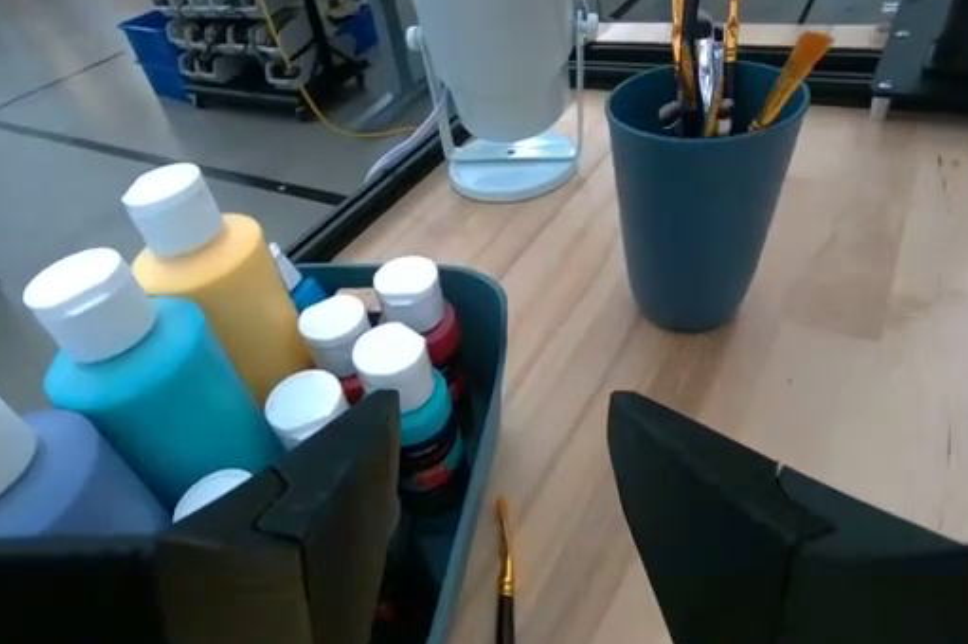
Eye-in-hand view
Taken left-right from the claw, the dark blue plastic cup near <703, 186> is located 98 millimeters right.
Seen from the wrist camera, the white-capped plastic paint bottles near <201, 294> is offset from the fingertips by 96 millimeters left.
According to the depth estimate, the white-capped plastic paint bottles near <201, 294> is 208 millimeters from the camera.
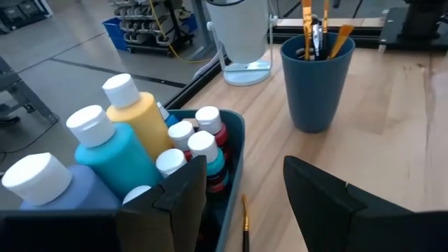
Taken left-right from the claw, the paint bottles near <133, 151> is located 89 millimeters left.
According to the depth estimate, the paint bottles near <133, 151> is 191 millimeters from the camera.
